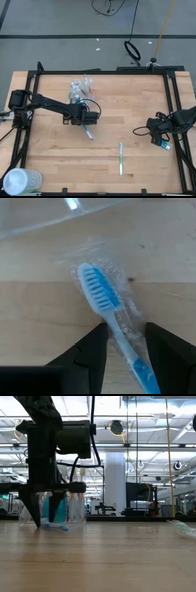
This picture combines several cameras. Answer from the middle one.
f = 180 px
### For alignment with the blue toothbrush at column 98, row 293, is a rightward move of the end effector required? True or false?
false

